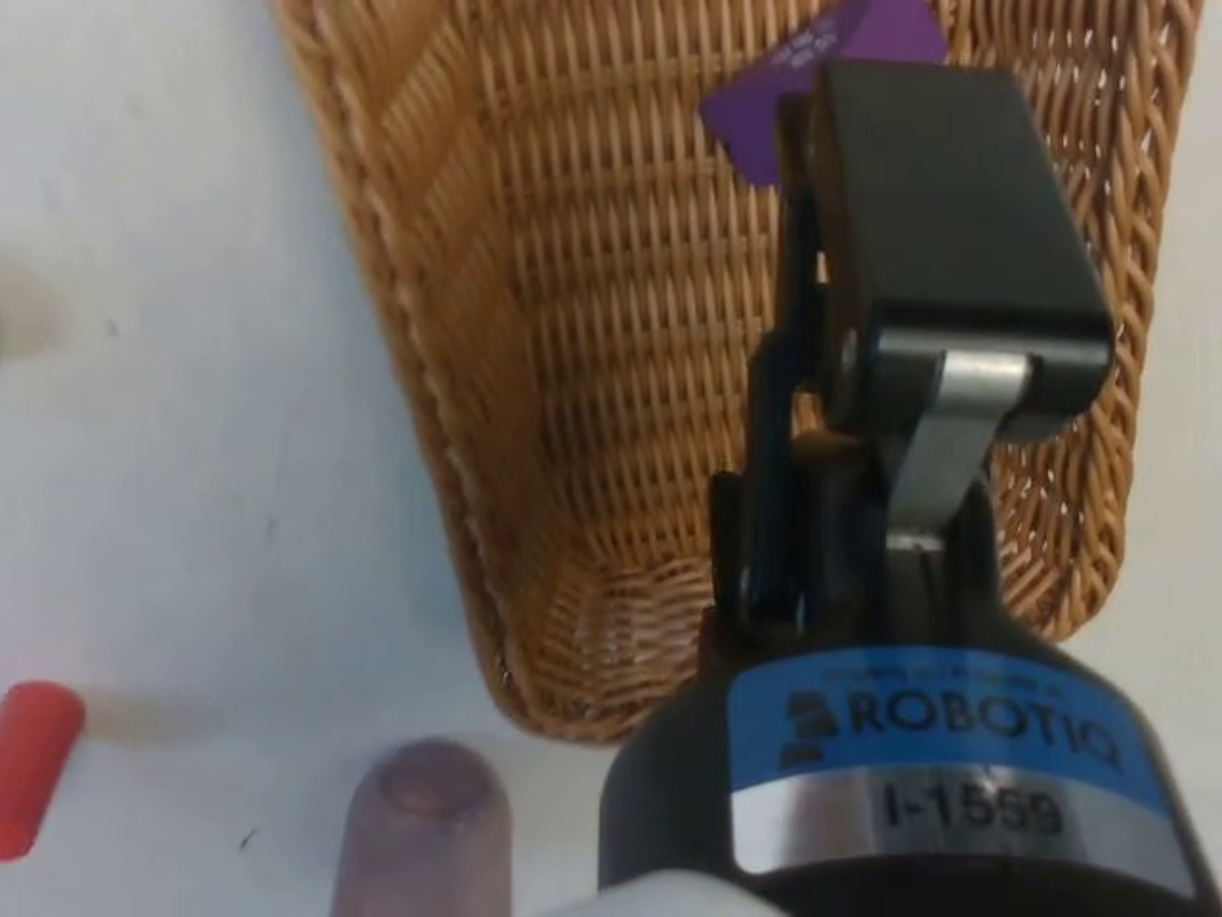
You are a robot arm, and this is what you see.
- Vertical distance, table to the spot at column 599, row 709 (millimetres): 63
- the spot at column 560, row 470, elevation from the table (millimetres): 16
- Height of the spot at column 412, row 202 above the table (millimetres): 55
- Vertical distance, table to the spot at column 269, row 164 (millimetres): 0
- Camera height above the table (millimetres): 311
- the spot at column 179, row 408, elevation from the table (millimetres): 0
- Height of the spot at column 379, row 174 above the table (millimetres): 66
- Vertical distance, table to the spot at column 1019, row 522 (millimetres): 32
